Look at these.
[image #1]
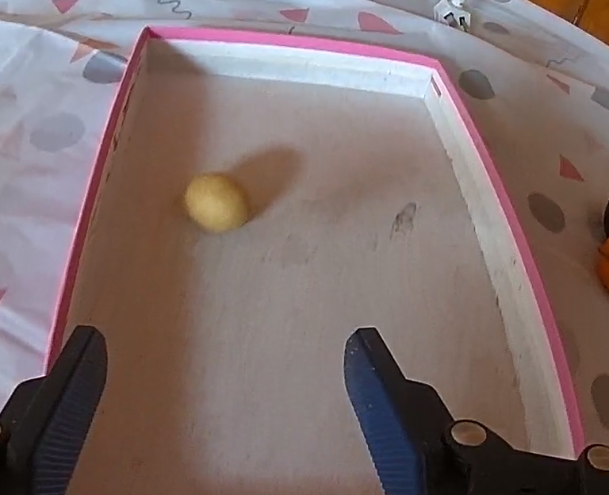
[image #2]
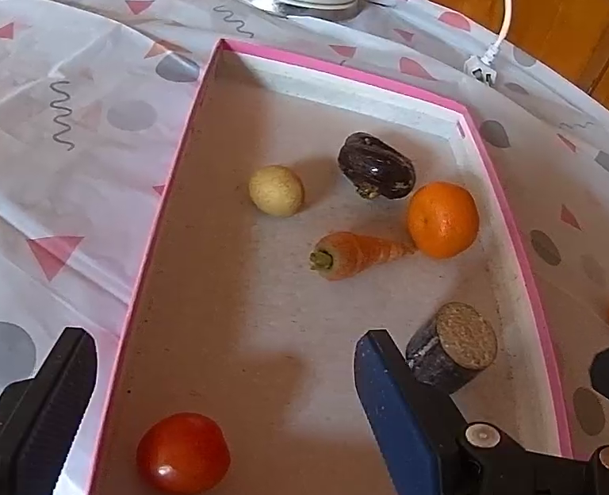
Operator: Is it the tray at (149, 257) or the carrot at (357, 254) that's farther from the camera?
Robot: the carrot
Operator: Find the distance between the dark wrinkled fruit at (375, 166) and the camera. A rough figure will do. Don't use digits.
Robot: twenty-five centimetres
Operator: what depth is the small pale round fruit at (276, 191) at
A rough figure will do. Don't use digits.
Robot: twenty-three centimetres
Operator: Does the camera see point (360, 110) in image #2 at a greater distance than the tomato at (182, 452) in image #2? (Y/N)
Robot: Y
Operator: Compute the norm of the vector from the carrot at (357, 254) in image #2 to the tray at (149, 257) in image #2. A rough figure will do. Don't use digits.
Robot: nine centimetres
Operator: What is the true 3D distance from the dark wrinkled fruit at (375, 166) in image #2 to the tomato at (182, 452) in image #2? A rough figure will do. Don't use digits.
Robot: seventeen centimetres
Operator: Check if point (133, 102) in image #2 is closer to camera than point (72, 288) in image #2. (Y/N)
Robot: N
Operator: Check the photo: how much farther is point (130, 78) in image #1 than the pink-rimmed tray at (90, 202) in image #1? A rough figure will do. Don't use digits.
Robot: five centimetres
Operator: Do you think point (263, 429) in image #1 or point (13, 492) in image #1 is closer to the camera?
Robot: point (13, 492) in image #1
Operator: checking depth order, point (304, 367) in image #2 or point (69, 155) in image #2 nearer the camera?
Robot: point (304, 367) in image #2
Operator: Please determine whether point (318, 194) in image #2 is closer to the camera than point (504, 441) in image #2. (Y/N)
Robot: N
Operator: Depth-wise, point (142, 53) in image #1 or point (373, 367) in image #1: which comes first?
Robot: point (373, 367) in image #1
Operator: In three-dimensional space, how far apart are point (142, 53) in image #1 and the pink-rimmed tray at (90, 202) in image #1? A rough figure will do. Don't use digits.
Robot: twelve centimetres
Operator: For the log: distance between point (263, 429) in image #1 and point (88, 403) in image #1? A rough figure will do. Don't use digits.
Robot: eight centimetres
